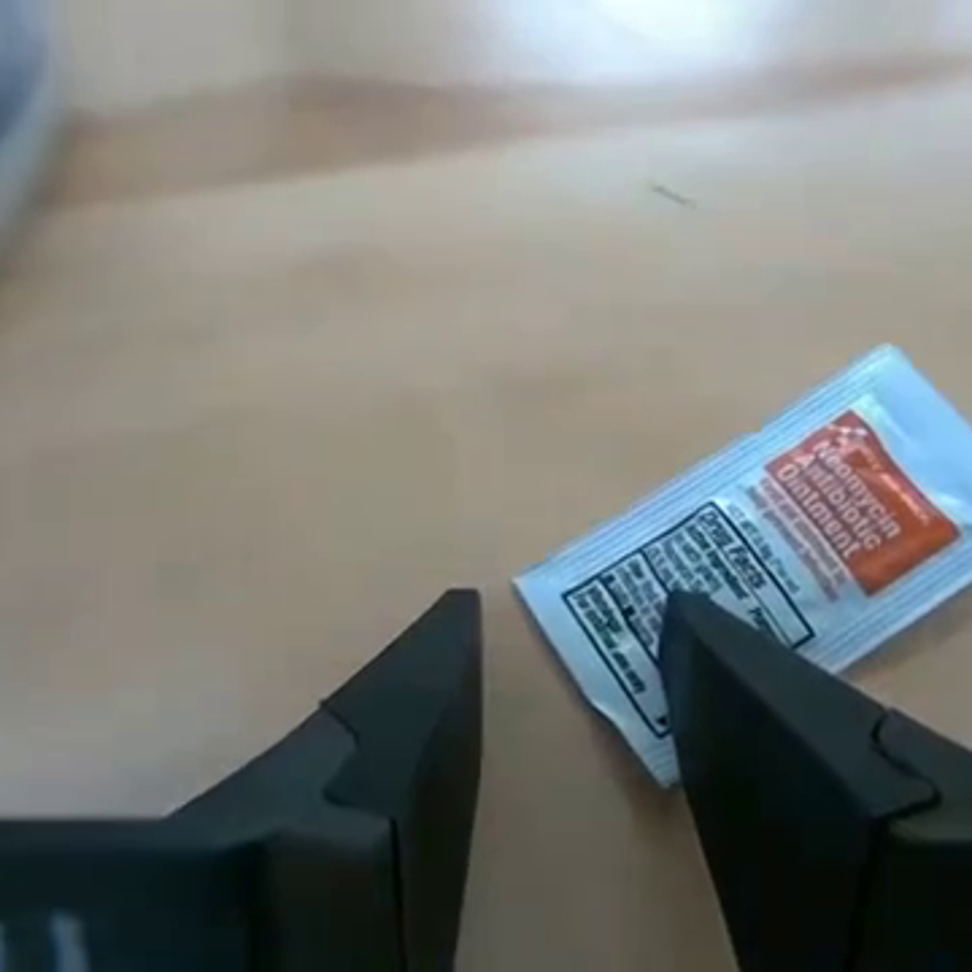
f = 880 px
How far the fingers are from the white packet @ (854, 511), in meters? 0.036 m
